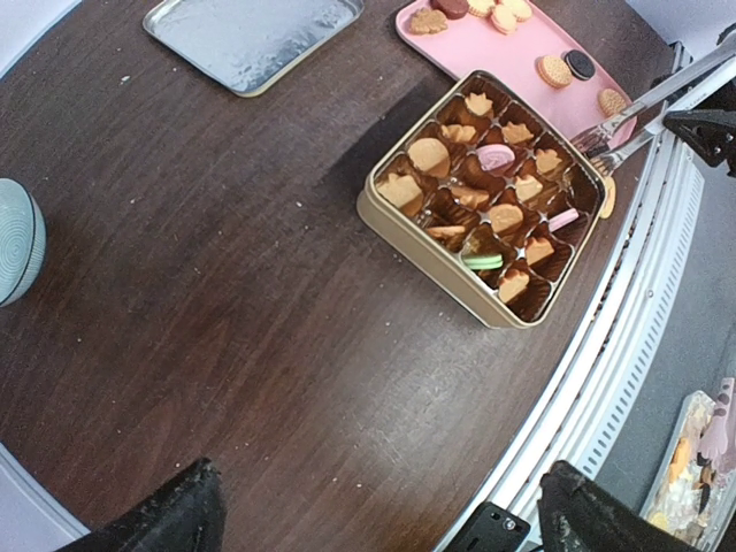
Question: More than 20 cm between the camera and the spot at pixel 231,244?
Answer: Yes.

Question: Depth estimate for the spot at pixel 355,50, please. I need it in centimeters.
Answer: Roughly 35.3 cm from the viewpoint.

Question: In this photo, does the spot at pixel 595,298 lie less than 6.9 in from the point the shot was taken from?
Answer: No.

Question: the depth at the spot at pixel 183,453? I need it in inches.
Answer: Around 10.9 in.

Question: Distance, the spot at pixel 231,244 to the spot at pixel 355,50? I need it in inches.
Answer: My estimate is 9.4 in.

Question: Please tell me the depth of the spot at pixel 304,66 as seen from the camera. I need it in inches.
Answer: 13.3 in or so.

